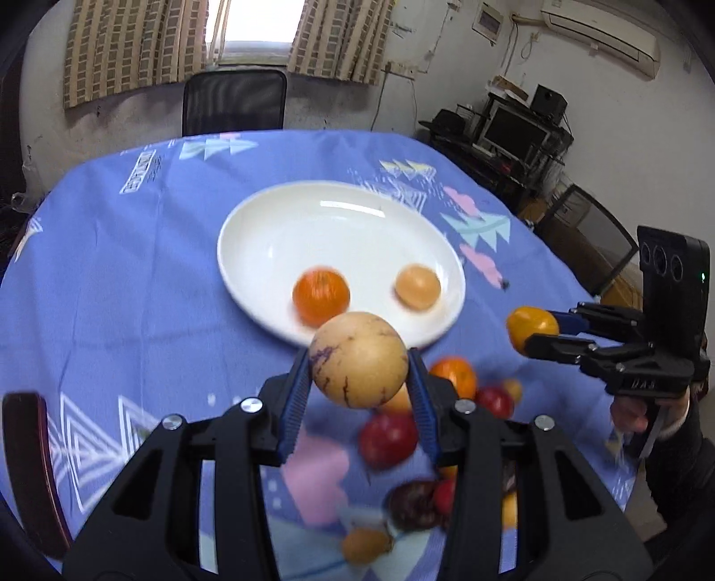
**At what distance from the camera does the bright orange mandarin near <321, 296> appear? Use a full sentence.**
Relative to the camera, the bright orange mandarin near <321, 296> sits at a depth of 0.205 metres.

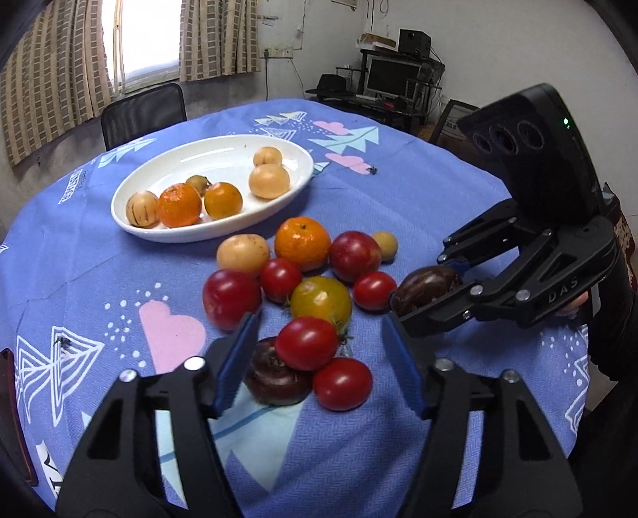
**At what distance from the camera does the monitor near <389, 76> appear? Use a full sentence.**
Relative to the camera, the monitor near <389, 76> sits at a depth of 1.370 metres.

